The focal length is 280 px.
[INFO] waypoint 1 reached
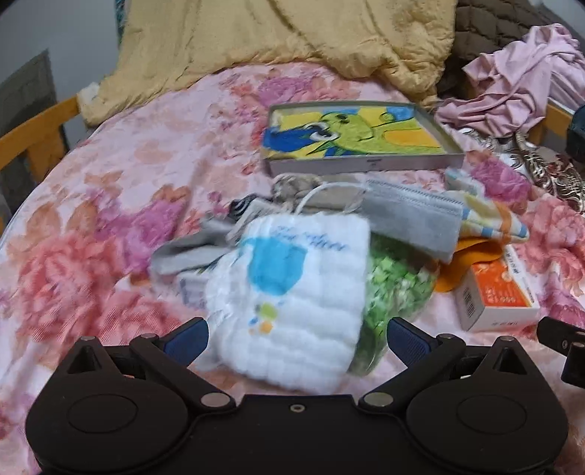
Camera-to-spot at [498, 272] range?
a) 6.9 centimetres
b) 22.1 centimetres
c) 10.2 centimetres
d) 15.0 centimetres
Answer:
b)
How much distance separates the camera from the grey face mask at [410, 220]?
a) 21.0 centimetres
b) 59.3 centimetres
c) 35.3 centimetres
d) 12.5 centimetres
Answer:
a)
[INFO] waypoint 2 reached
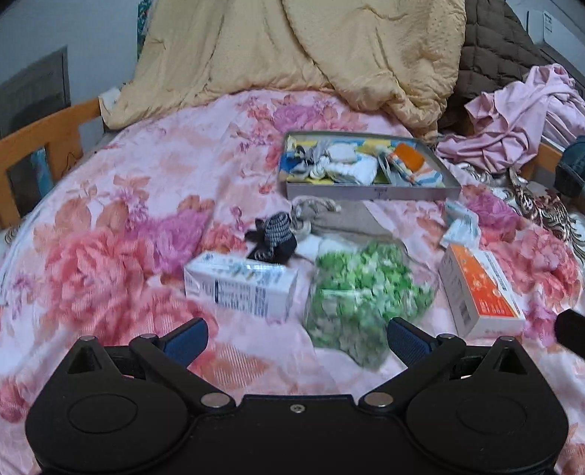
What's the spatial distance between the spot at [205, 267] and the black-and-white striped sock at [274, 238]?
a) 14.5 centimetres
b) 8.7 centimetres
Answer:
b)
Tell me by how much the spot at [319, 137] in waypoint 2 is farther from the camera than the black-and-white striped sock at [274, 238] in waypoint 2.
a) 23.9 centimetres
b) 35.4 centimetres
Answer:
b)
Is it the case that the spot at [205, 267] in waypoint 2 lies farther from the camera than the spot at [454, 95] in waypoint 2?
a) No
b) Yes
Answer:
a)
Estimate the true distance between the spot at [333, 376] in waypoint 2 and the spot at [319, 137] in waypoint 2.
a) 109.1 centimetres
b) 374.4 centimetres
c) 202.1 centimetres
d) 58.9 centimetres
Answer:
d)
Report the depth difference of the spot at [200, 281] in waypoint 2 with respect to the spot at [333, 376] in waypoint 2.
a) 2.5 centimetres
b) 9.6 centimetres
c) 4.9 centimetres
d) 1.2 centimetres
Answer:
c)
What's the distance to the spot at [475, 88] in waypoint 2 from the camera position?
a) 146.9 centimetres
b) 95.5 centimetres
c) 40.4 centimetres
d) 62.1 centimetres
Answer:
d)
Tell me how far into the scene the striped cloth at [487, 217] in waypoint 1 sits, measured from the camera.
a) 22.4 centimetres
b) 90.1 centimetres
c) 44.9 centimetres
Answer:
a)
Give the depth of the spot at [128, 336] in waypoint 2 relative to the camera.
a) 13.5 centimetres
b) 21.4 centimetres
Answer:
b)
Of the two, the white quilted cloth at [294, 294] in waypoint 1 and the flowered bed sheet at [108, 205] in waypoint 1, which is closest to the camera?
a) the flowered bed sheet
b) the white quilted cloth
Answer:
b)
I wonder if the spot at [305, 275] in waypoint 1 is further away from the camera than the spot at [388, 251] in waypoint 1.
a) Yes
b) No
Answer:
b)
